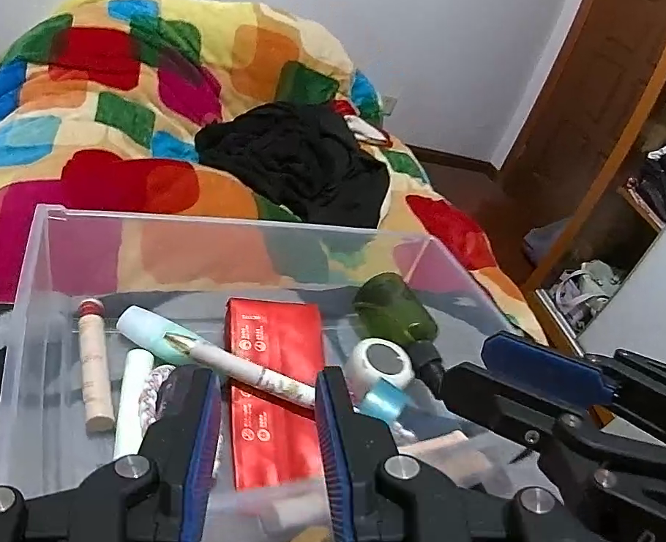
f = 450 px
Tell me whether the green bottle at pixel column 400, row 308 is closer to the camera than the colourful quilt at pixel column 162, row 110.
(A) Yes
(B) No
A
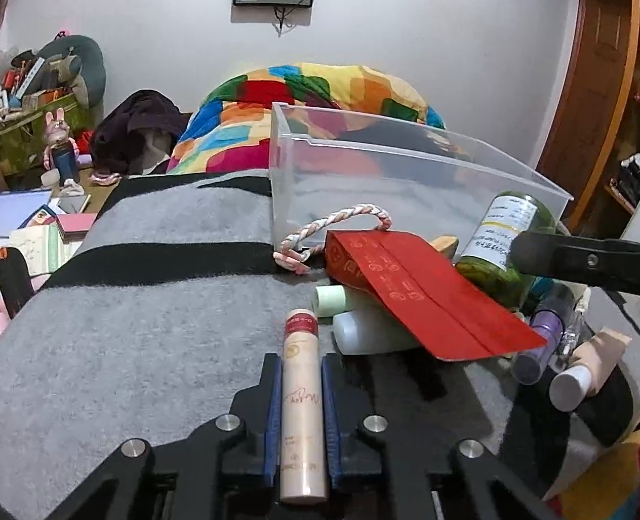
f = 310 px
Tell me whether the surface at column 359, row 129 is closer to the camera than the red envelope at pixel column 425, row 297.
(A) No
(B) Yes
A
